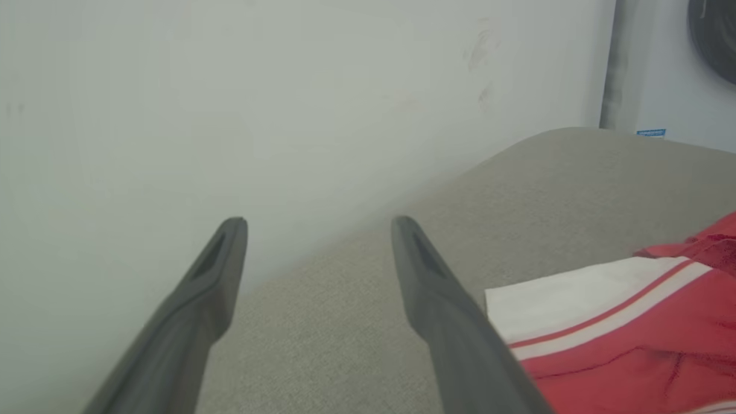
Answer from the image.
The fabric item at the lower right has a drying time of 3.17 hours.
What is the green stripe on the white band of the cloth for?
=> The stripe on the white band is red, not green, and its purpose can't be told from the photo.
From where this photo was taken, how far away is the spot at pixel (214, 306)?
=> 7.5 cm
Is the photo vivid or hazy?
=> The photo looks rather hazy, with low contrast.
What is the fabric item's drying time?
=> The fabric item's drying time is 3.17 hours.
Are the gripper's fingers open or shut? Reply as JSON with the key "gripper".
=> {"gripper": "open"}
